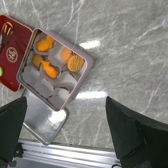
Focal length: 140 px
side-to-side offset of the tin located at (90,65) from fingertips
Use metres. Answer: right 0.056
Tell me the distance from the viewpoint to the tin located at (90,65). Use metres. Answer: 0.353
